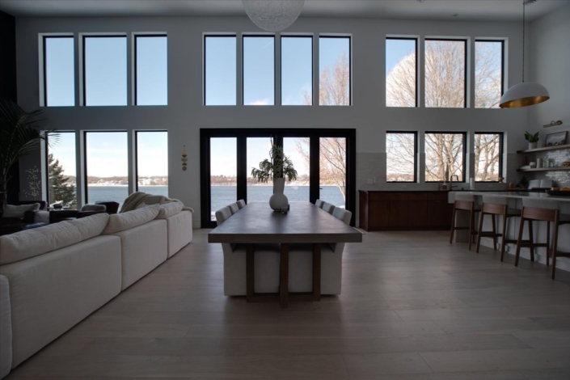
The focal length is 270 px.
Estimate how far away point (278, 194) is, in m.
3.066
